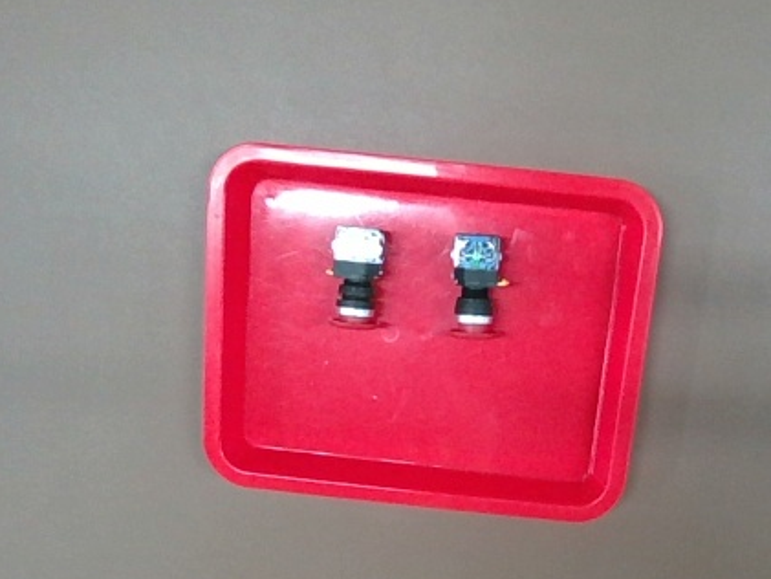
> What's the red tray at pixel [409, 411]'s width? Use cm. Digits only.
33.5
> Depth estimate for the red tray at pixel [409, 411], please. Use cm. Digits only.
57.9
